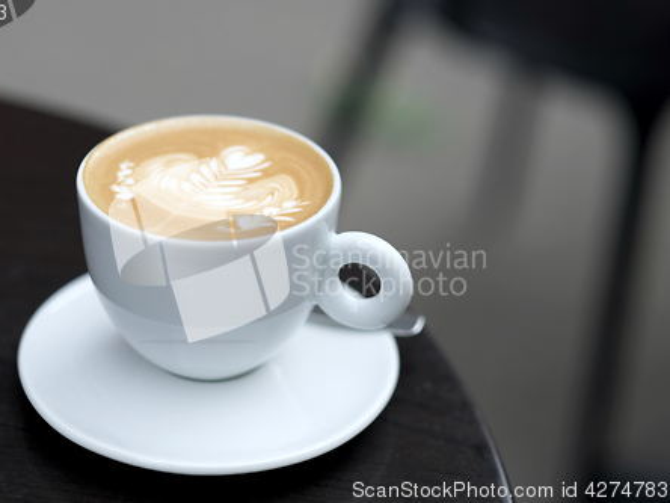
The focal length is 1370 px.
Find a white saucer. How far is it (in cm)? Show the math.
Position in the image: (196, 410)
Opposite edges: (21, 379), (384, 407)
Span in the image = √((384 − 21)² + (407 − 379)²) = 364 px
True span ≈ 13.8 cm
Distance = focal length × true span ÷ span in the image = 1370 × 13.8 ÷ 364 = 51.9 cm
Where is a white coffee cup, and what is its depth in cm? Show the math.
Position in the image: (237, 287)
Opposite edges: (98, 293), (409, 275)
Span in the image = √((409 − 98)² + (293 − 275)²) = 312 px
True span ≈ 11.4 cm
Distance = focal length × true span ÷ span in the image = 1370 × 11.4 ÷ 312 = 50.1 cm
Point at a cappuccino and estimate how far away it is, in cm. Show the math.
Position in the image: (207, 177)
Opposite edges: (83, 174), (331, 180)
Span in the image = √((331 − 83)² + (180 − 174)²) = 248 px
True span ≈ 9.5 cm
Distance = focal length × true span ÷ span in the image = 1370 × 9.5 ÷ 248 = 52.5 cm
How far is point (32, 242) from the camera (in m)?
0.615
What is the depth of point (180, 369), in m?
0.518
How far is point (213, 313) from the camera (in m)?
0.493
